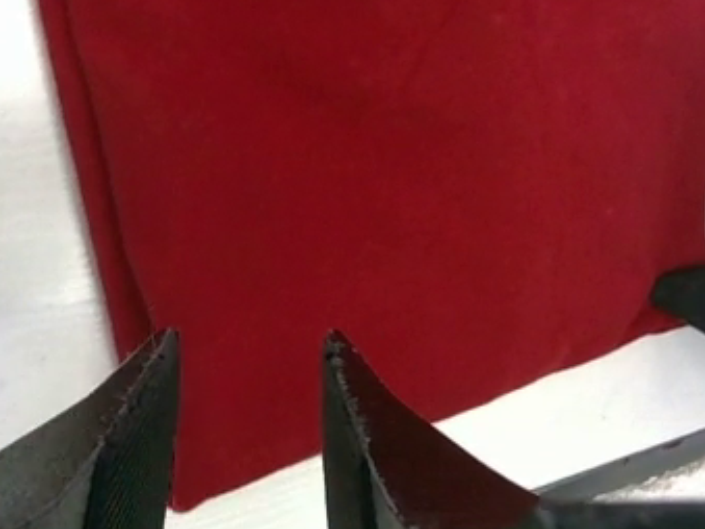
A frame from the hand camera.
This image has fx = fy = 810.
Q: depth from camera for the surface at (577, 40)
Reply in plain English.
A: Approximately 0.257 m.
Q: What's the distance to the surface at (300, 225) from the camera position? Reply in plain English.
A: Maybe 0.231 m.
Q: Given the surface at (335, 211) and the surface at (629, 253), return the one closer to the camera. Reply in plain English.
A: The surface at (335, 211) is nearer.
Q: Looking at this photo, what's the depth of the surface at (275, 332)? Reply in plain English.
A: It's 0.236 m away.
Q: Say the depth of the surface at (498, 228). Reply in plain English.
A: Looks like 0.265 m.
